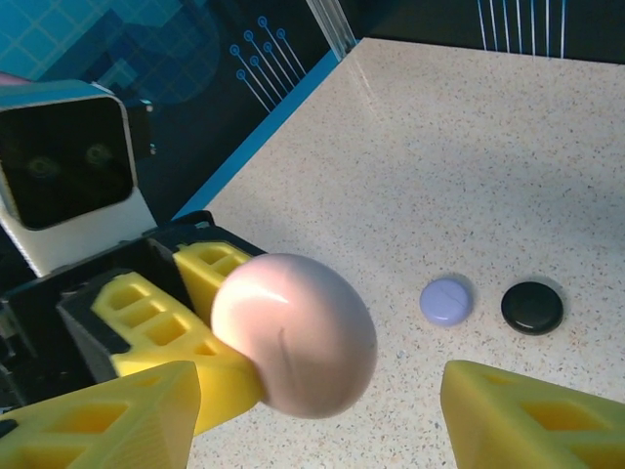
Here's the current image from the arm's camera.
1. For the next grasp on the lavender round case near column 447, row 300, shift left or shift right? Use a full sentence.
With respect to the fingers, the lavender round case near column 447, row 300 is located on the right.
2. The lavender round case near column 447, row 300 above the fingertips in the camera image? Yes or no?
Yes.
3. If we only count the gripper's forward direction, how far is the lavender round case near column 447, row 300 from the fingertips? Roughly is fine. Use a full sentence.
The approach depth from the fingertips to the lavender round case near column 447, row 300 is about 24 cm.
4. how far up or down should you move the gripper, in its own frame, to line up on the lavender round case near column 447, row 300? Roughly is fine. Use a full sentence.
The TCP, moving up or down in the end effector's frame to center on the lavender round case near column 447, row 300, needs to go 15 cm down.
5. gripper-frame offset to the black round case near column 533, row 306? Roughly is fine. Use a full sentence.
In the end effector's own frame, reaching the black round case near column 533, row 306 takes a move of 19 cm right, 13 cm down and 21 cm forward.
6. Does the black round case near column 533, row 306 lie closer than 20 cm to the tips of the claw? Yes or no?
no
